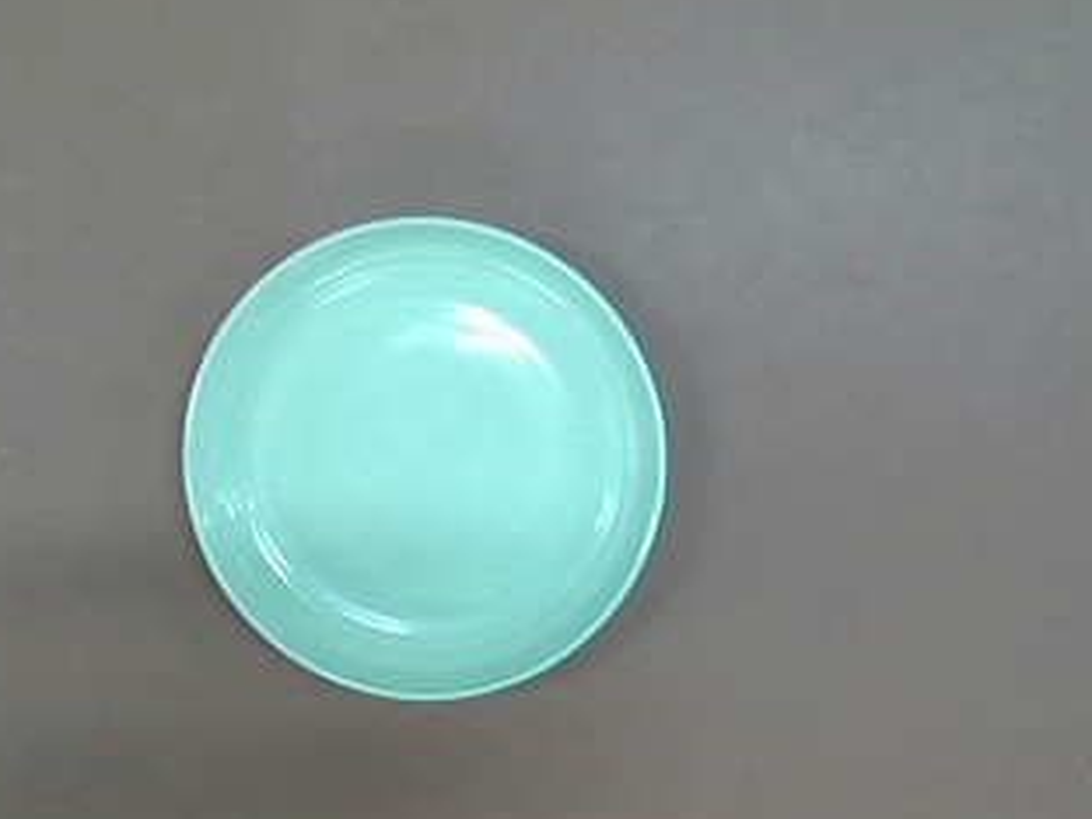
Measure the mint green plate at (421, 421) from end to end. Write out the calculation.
Actual size ≈ 19.8 cm
Opposite edges: (427, 218), (427, 698)
Size in the image = 698 − 218 = 480 px
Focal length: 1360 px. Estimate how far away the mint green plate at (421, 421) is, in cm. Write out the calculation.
Depth = focal length × actual size / size in the image = 1360 × 19.8 / 480 = 56.1 cm
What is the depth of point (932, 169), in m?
0.552
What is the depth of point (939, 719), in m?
0.595
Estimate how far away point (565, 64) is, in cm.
55.0
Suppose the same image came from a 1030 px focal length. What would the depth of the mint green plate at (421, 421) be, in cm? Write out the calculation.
Depth = focal length × actual size / size in the image = 1030 × 19.8 / 480 = 42.5 cm
